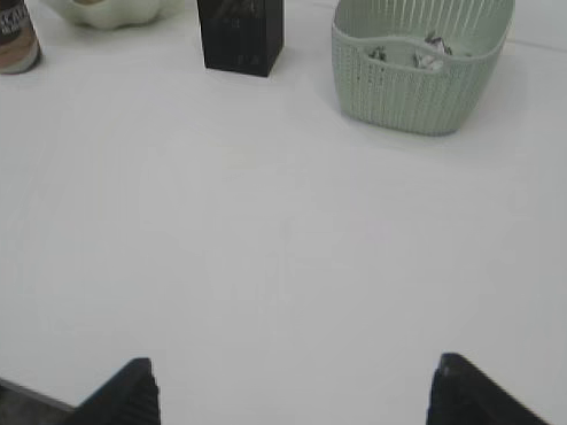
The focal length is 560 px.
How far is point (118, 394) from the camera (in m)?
0.098
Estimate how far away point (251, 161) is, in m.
0.518
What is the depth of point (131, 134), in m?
0.540
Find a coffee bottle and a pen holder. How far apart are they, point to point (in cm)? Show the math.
Coffee bottle: pixel (0, 35), depth ≈ 57.0 cm
Pen holder: pixel (241, 35), depth ≈ 57.8 cm
Gap in the image plane ≈ 24.1 cm
Depth gap = 57.8 − 57.0 = 0.8 cm
Straight-line distance = √(gap in the image plane² + depth gap²) = √(24.1² + 0.8²) = 24.1 cm
